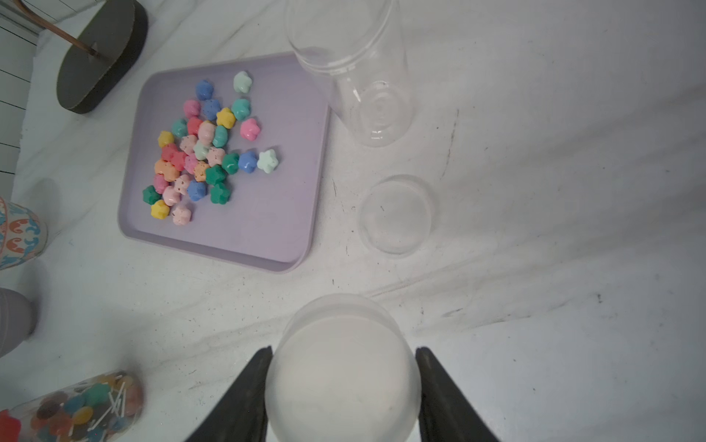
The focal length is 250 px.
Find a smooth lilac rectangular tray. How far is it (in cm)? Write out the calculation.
Pixel: (267, 228)
Edge pixels: (209, 256), (245, 59)
Span in the image = sqrt((245 - 209)^2 + (256 - 59)^2) = 200 px
True span: about 23.0 cm
Depth = focal length * true span / span in the image = 250 * 23.0 / 200 = 28.8 cm
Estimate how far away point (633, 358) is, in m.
0.162
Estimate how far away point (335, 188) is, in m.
0.251
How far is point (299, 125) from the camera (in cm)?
27.1
